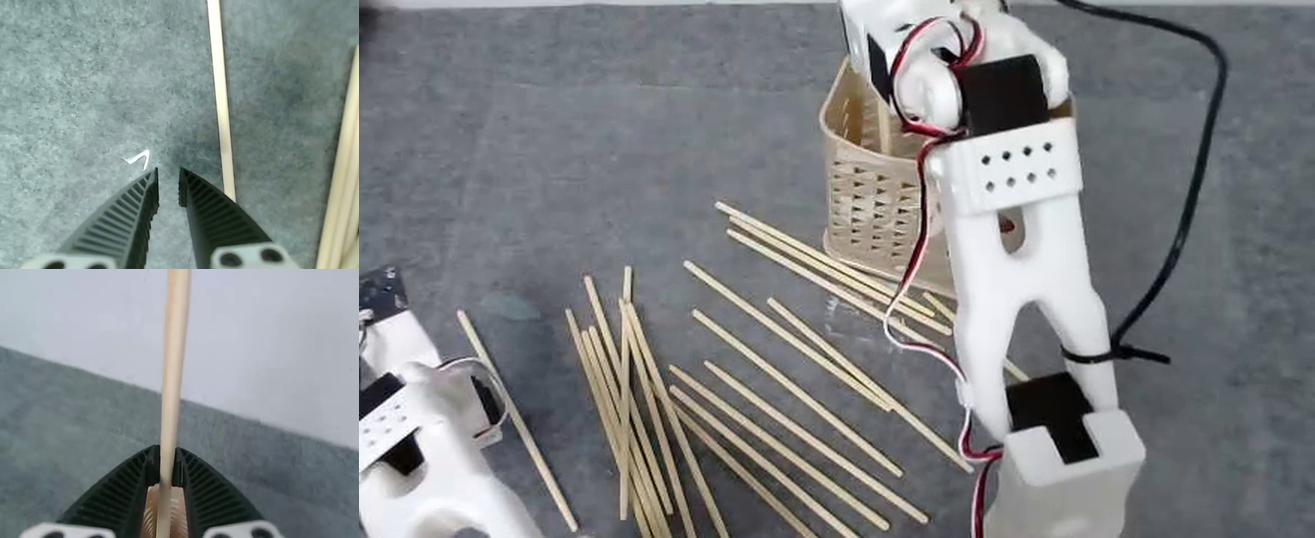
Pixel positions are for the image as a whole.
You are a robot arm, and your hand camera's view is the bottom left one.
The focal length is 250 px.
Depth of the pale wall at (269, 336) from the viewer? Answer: It's about 30.3cm away.
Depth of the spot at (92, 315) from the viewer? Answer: It's about 36.0cm away.
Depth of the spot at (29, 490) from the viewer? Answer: It's about 31.9cm away.
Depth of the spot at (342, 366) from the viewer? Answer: It's about 30.4cm away.
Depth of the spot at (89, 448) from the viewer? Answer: It's about 36.0cm away.
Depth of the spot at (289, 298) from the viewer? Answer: It's about 26.3cm away.
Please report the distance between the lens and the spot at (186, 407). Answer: Its depth is about 42.3cm.
